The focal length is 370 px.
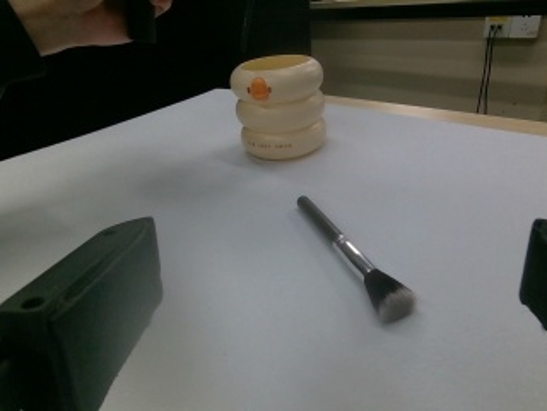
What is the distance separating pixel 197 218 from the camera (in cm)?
34.2

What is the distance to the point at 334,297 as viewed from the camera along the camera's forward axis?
23.3 cm

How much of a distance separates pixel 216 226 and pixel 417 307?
178 mm

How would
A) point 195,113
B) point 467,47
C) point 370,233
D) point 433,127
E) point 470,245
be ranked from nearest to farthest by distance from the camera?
point 470,245 < point 370,233 < point 433,127 < point 195,113 < point 467,47

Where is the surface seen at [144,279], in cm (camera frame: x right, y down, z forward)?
(-2.7, 1.6, 8.2)

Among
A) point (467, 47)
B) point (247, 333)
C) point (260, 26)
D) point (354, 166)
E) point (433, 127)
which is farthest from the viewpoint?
point (467, 47)

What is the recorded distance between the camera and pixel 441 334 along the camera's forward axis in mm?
196

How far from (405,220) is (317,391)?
0.159 m

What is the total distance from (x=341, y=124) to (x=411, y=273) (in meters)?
0.296

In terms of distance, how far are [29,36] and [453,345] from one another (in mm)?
387

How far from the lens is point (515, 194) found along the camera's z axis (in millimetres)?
295

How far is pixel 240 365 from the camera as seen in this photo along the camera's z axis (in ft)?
0.667

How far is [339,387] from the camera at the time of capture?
0.182 metres

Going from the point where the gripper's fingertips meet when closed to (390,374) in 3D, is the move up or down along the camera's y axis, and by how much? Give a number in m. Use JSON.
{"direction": "down", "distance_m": 0.079}

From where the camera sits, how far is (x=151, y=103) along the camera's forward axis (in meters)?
1.008

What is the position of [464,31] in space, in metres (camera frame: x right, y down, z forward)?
(0.695, -0.633, 1.288)

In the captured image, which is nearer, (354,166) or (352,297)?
(352,297)

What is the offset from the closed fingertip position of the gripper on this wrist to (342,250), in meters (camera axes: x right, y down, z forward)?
(0.030, 0.025, 0.146)

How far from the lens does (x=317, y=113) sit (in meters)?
0.405

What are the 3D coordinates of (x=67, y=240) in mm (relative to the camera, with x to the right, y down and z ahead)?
(-180, 31, 343)

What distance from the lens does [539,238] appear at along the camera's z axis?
0.080m

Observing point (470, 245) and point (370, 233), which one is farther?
point (370, 233)

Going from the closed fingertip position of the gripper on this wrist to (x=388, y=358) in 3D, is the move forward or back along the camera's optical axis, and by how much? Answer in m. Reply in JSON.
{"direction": "forward", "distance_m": 0.079}

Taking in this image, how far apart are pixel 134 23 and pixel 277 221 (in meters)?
0.228

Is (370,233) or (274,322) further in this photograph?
(370,233)

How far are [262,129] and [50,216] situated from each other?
0.751 feet

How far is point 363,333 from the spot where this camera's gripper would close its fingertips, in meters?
0.121
